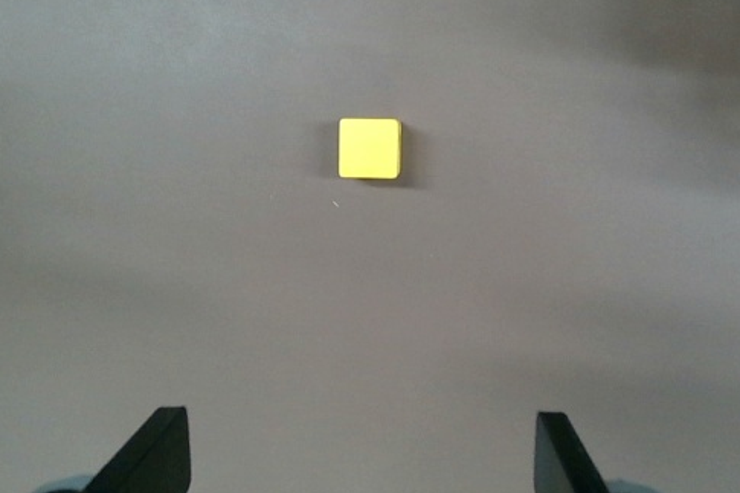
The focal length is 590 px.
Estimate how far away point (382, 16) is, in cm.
52.6
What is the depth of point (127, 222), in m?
0.563
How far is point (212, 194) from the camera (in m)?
0.555
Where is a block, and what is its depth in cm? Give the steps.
Pixel: (370, 141)
Opposite edges: (339, 148), (400, 148)
Size in the image = 400 - 339 = 61 px
True size: about 5.1 cm
Distance from the camera = focal length * true size / size in the image = 590 * 5.1 / 61 = 49.3 cm
